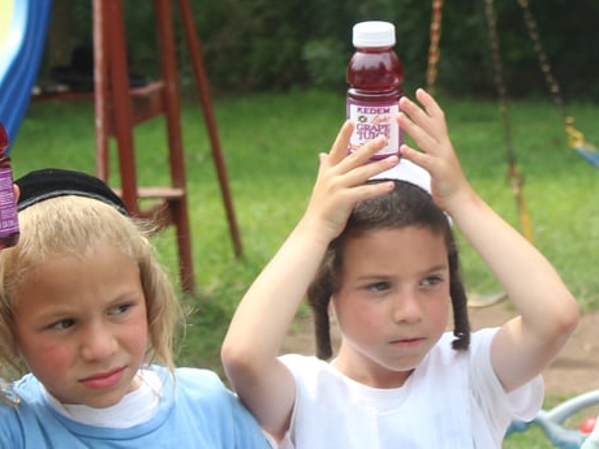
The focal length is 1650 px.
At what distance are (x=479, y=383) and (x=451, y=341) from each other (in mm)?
98

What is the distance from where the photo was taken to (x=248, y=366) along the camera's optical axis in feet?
8.72

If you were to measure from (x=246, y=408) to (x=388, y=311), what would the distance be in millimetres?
283

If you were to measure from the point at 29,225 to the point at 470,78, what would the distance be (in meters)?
14.0

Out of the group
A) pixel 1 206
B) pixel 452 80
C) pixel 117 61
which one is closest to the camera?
pixel 1 206

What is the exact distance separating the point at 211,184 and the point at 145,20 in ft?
19.6

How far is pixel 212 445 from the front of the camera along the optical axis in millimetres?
2649

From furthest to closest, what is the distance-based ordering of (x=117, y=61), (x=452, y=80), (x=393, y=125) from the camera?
1. (x=452, y=80)
2. (x=117, y=61)
3. (x=393, y=125)

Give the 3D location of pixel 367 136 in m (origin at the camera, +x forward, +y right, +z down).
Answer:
(2.64, 0.11, -0.14)

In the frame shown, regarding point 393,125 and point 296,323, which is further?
point 296,323

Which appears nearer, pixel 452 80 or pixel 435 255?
pixel 435 255

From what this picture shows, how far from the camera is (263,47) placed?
699 inches

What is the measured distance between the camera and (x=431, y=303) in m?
2.71

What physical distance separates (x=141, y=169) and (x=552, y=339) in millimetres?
10200

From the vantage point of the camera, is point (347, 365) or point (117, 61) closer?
point (347, 365)

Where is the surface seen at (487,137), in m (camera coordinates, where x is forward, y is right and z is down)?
(13.64, 1.56, -0.72)

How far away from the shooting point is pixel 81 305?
252cm

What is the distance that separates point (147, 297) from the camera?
265 centimetres

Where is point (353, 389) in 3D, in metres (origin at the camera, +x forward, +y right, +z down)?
(2.78, 0.09, 0.28)

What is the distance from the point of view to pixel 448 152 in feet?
8.80

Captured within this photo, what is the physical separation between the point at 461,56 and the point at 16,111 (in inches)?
387

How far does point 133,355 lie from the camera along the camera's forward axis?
2548 mm

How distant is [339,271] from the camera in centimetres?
278
